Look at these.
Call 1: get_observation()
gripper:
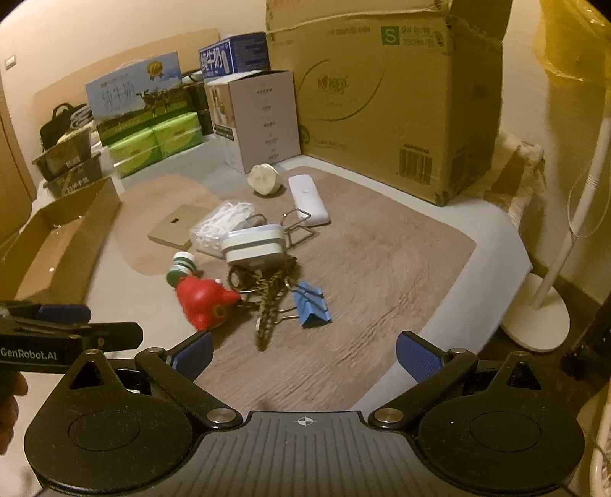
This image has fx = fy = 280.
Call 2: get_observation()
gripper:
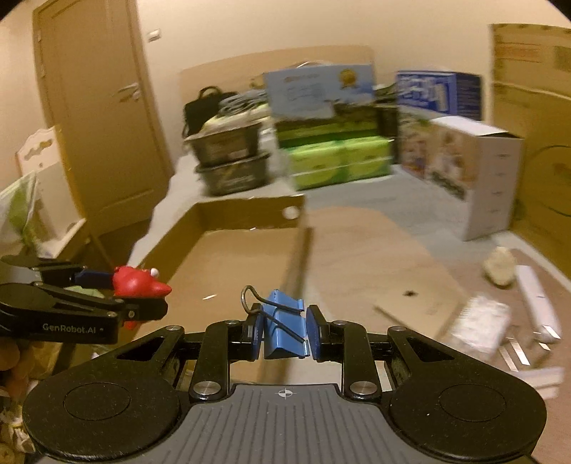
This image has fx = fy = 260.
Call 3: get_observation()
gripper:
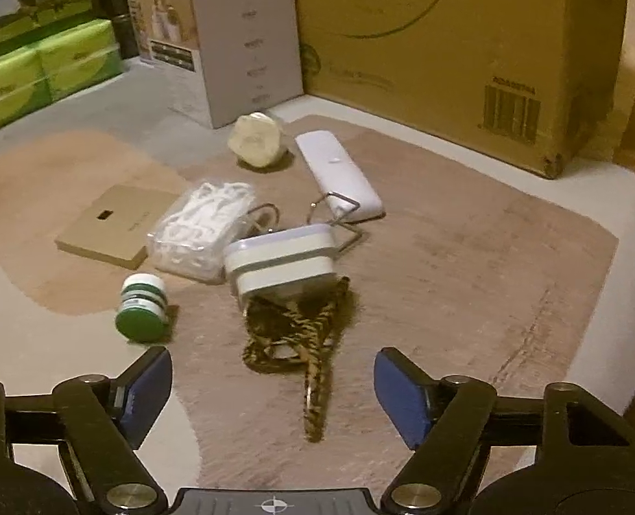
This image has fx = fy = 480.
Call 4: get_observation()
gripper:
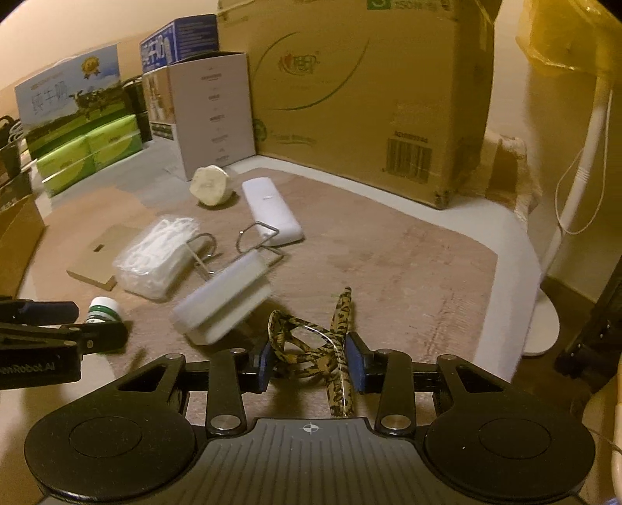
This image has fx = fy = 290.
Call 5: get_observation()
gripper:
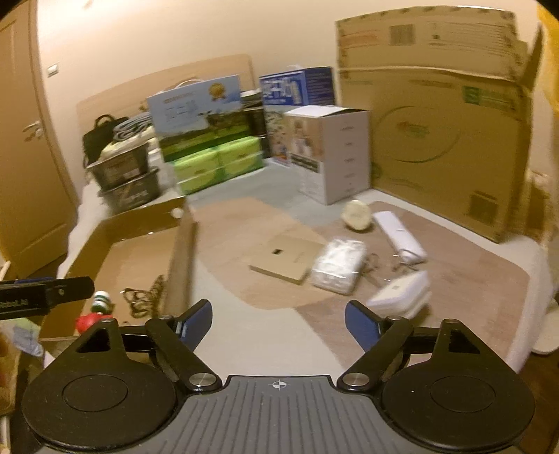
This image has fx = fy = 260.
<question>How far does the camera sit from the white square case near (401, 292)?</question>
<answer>roughly 9.8 inches</answer>
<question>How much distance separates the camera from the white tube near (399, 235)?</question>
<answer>roughly 15.0 inches</answer>
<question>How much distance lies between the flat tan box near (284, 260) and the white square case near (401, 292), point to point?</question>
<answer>roughly 7.2 inches</answer>
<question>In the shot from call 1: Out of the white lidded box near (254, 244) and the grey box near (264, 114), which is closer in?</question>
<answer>the white lidded box</answer>
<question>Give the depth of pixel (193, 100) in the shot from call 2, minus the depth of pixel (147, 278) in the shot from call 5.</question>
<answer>40.9 inches</answer>
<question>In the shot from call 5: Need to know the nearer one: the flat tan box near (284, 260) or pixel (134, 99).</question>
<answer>the flat tan box near (284, 260)</answer>
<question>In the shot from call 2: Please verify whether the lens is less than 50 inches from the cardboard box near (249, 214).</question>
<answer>yes</answer>
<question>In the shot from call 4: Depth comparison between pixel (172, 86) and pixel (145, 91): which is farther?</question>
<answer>pixel (145, 91)</answer>
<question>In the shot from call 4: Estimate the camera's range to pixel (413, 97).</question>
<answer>roughly 9.8 inches</answer>
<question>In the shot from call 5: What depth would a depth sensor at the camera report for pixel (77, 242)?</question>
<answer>roughly 23.4 inches</answer>
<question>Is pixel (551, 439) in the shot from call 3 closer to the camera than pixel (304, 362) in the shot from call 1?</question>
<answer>yes</answer>
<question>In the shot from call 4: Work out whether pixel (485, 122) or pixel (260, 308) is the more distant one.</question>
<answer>pixel (485, 122)</answer>
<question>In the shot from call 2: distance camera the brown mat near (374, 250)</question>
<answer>roughly 15.7 inches</answer>
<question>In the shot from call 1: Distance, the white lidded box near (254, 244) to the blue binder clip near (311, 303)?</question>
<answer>roughly 3.0 inches</answer>
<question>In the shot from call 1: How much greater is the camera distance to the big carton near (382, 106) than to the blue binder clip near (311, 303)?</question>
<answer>roughly 3.9 inches</answer>
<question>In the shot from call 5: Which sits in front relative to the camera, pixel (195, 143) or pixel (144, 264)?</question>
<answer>pixel (144, 264)</answer>
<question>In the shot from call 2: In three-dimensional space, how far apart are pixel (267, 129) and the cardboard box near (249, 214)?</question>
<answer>roughly 11.7 inches</answer>
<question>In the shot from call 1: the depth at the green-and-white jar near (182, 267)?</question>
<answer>roughly 11.4 inches</answer>
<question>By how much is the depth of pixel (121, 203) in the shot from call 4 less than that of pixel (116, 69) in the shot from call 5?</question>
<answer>33.3 inches</answer>
